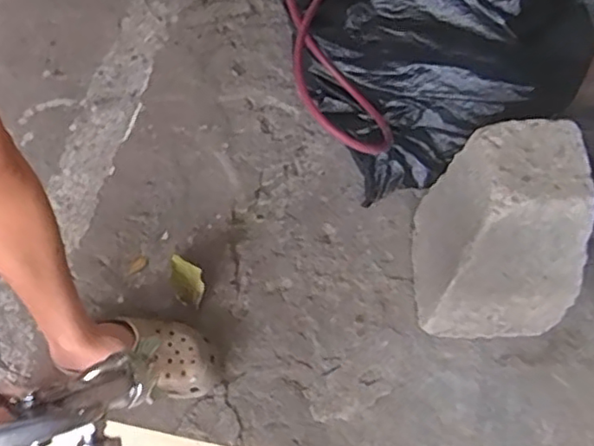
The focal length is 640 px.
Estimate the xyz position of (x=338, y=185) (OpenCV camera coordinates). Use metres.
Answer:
(0.072, -0.065, 1.128)

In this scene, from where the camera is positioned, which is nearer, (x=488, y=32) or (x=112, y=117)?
(x=488, y=32)

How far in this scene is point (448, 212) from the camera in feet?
2.95

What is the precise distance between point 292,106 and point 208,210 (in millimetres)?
261

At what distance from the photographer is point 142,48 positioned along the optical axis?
1.28 metres

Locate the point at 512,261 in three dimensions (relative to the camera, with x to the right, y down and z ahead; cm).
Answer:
(27.3, 4.9, 82.0)

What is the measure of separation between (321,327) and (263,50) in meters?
0.60

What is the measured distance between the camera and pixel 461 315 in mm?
917

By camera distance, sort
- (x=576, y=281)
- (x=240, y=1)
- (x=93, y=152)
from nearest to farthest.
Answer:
(x=576, y=281) → (x=93, y=152) → (x=240, y=1)

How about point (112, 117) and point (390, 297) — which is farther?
point (112, 117)

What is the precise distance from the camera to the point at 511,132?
2.583ft

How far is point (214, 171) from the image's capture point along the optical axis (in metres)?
1.14

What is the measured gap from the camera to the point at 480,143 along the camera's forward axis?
79.7 cm

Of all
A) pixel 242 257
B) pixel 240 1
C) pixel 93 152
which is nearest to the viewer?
pixel 242 257

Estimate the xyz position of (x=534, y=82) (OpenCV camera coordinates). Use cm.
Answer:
(35.4, -20.9, 97.4)

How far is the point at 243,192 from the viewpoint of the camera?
1120 mm

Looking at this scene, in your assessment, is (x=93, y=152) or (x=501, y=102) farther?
(x=93, y=152)

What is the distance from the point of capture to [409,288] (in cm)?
102.1

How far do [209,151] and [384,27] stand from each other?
38.4 cm

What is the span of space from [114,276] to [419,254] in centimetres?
49.8

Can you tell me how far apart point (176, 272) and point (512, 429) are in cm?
55.9

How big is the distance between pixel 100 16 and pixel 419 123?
71.5 cm

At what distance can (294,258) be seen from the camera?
41.56 inches
